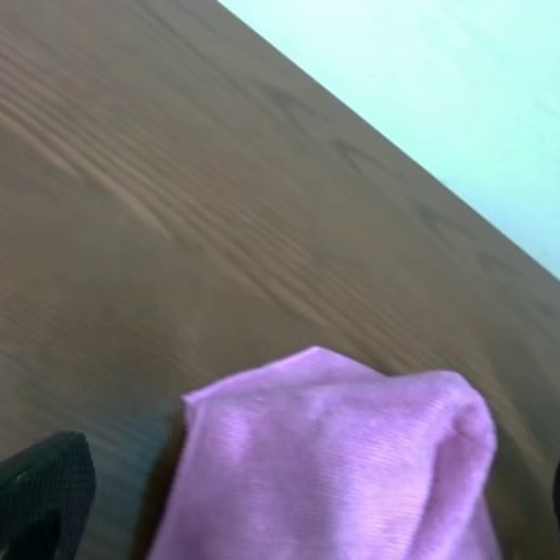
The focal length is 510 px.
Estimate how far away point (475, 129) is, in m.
0.608
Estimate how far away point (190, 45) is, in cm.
45.0
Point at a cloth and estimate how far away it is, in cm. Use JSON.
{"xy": [338, 453], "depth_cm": 21.4}
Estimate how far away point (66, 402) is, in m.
0.212
